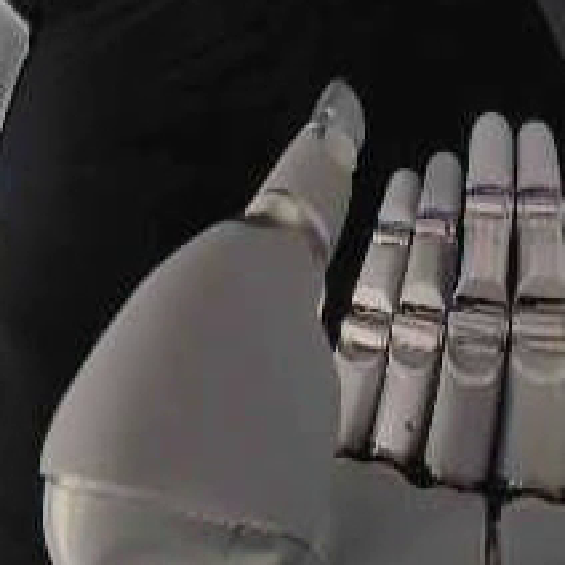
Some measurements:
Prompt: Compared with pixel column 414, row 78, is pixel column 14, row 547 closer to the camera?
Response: no

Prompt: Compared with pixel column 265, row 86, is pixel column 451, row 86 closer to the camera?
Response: yes

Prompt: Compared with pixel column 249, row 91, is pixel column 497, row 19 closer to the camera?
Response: yes

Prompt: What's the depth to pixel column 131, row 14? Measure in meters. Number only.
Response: 0.954

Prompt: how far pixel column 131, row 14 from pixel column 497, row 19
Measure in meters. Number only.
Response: 1.022

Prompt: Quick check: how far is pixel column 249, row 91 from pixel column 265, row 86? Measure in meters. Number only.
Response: 0.037

